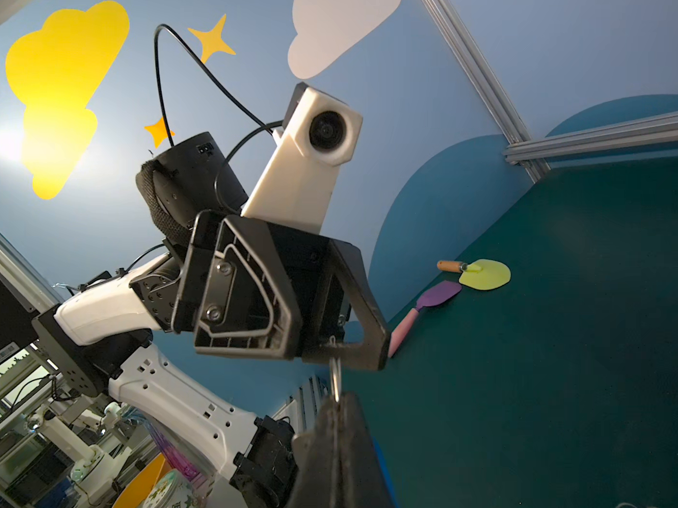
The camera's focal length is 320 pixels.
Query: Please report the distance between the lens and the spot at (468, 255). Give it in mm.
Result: around 738 millimeters
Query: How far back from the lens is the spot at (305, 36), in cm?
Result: around 67.0 centimeters
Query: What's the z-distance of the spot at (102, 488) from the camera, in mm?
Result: around 1085 millimeters
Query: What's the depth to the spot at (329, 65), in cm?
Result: around 69.0 centimeters
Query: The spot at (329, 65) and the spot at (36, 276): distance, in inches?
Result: around 29.0 inches
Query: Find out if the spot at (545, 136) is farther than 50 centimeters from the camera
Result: yes
